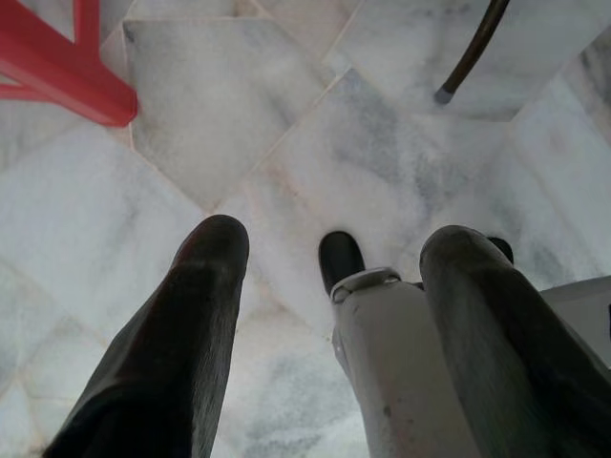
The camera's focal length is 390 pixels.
- Tell me how far into the scene pixel (404, 100) sits, measured from the camera.
- About 62.9 centimetres.
- Tell me how far into the scene pixel (113, 107) sits, measured from the camera.
- About 58.3 centimetres.
- Tell me how far into the scene pixel (425, 219) sits, measured from the camera.
- About 63.6 centimetres.
- Tell me how far into the scene pixel (356, 51) sits, measured from the camera.
- About 62.8 centimetres.
- Tell me how far into the scene pixel (299, 391) sits, measured from the camera.
- About 64.9 centimetres.
- Tell me how far into the scene pixel (245, 398) sits, measured from the camera.
- About 65.2 centimetres.
